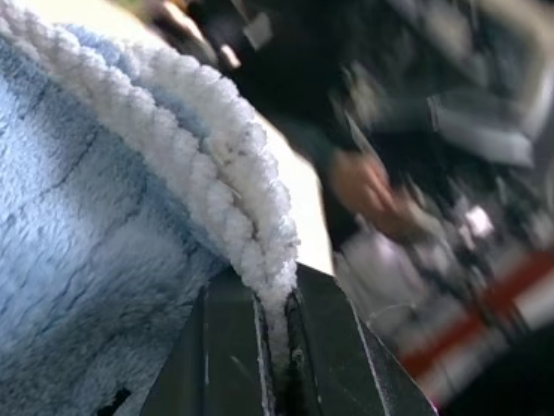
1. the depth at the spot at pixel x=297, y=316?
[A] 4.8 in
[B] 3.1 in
B
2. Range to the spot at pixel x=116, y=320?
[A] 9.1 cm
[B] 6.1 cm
A
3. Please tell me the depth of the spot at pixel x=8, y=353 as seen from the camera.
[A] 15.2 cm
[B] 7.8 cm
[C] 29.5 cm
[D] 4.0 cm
B
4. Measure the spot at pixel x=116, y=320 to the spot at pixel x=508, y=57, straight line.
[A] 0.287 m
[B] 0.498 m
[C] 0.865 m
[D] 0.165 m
D
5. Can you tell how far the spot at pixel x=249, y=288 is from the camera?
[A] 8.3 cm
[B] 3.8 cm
A
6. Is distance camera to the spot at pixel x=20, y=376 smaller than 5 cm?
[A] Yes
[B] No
B
